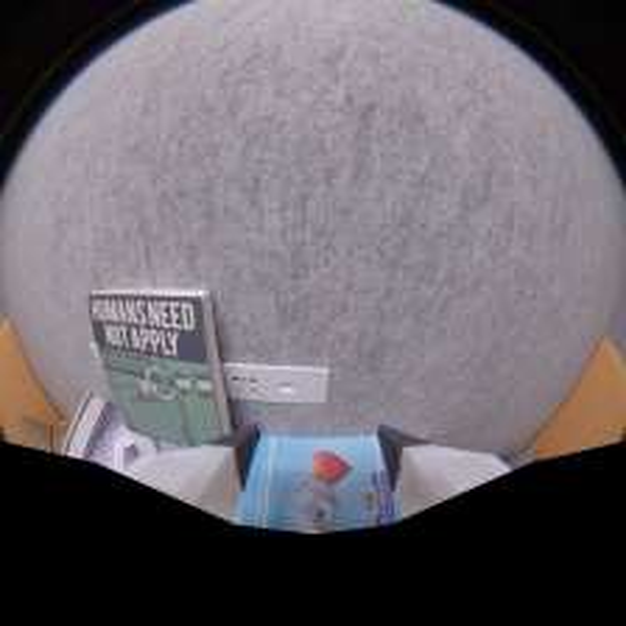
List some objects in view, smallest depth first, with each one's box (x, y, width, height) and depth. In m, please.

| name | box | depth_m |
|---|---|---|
| green book | [89, 291, 143, 156] | 0.165 |
| white power outlet | [224, 363, 106, 39] | 0.216 |

